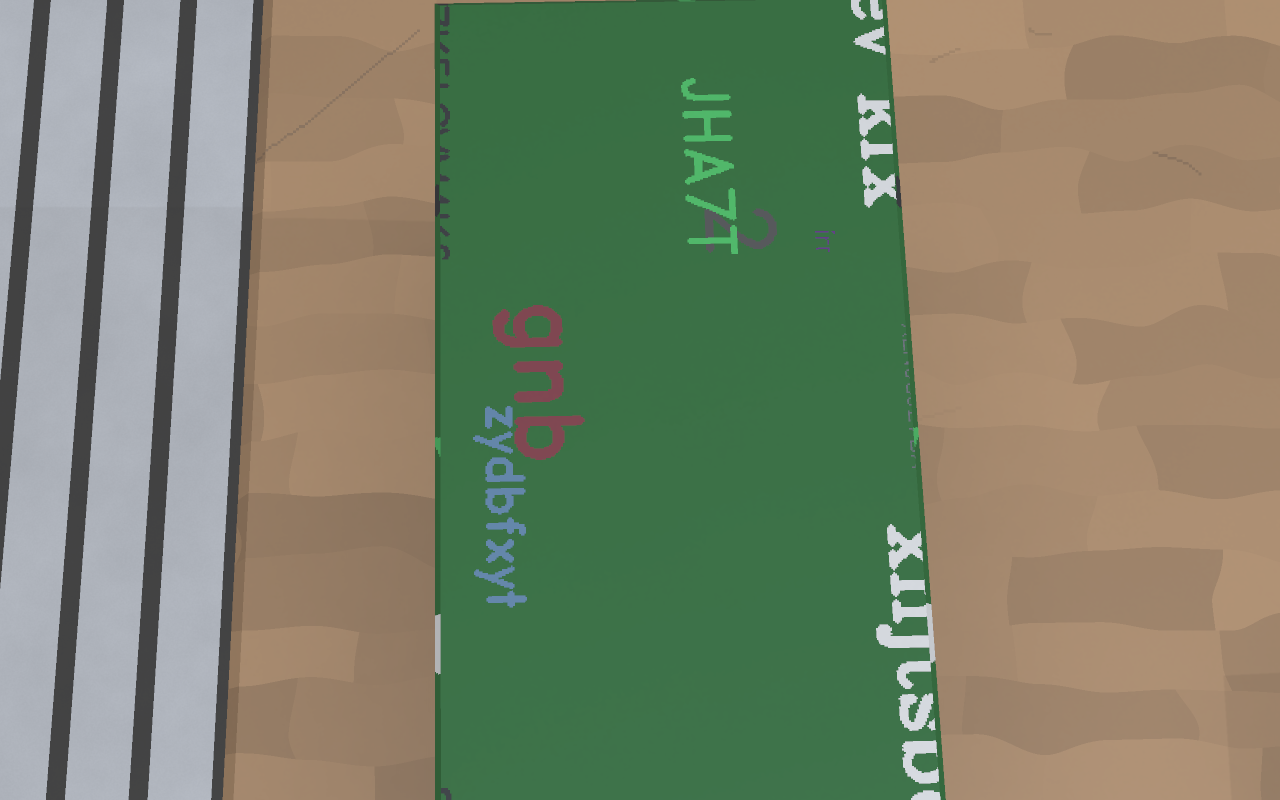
**Question:** am i right that the spot at pixel [501, 471] is further from camera than the spot at pixel [100, 673]
Answer yes or no.
**Answer:** No.

**Question:** Is the spot at pixel [1267, 142] less than 250 mm away from where the picture was taken? Answer yes or no.
**Answer:** No.

**Question:** How far into the scene is the spot at pixel [481, 776], counting from the camera? No need to be exact.
**Answer:** 334 mm.

**Question:** How much distance separates the camera from the spot at pixel [768, 690]? No need to be exact.
**Answer:** 338 mm.

**Question:** What is the depth value of the spot at pixel [871, 34]? No need to be exact.
**Answer:** 375 mm.

**Question:** Straight-line distance, the spot at pixel [100, 673] to the spot at pixel [768, 690]? No need to be exact.
**Answer:** 831 mm.

**Question:** Compute the depth of the spot at pixel [773, 324] in camera coordinates. No need to be exact.
**Answer:** 358 mm.

